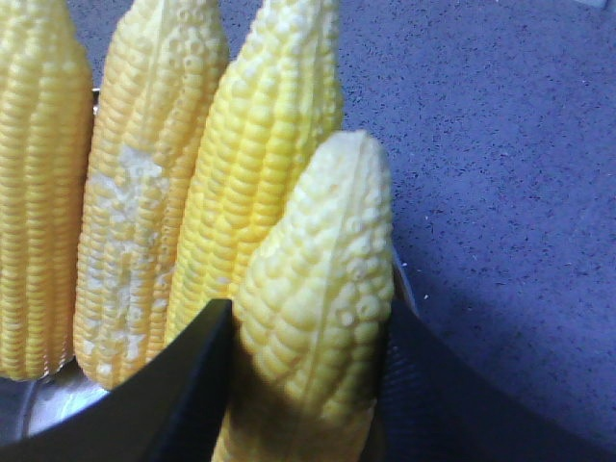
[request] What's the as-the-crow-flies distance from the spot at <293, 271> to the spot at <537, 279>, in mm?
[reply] approx. 225 millimetres
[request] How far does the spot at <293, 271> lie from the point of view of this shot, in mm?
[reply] approx. 103 millimetres
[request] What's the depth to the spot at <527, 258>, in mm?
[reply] approx. 287 millimetres
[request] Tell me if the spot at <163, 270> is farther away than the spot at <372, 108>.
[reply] no
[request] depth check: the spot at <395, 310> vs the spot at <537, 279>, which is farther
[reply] the spot at <537, 279>
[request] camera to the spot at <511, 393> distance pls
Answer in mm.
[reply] approx. 253 millimetres
